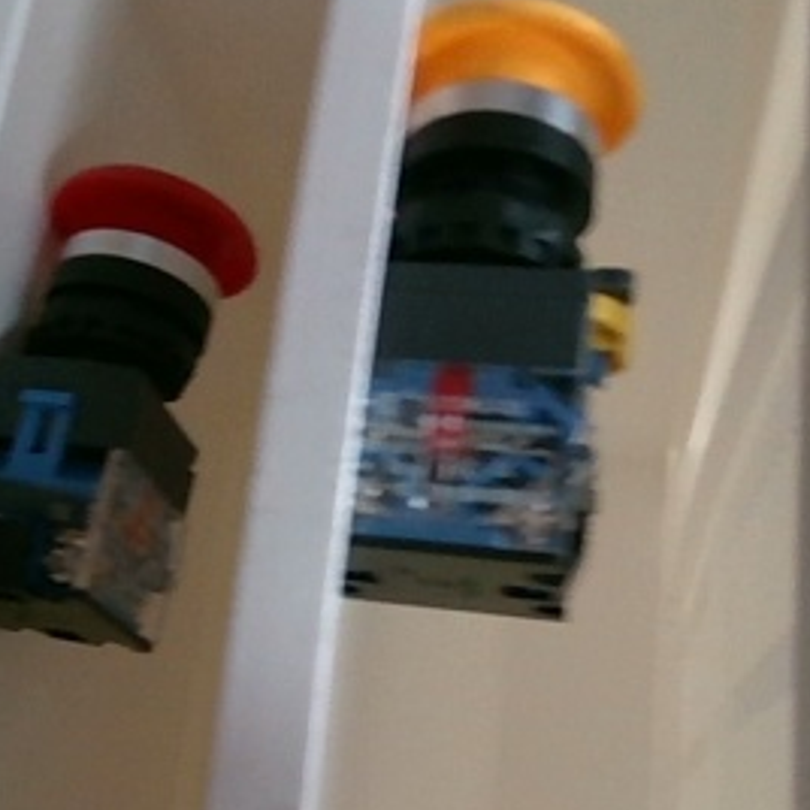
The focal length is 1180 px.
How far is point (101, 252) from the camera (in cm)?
19.2
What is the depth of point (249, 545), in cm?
14.4
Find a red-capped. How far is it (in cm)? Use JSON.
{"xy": [122, 194], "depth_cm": 19.4}
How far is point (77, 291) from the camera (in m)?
0.191
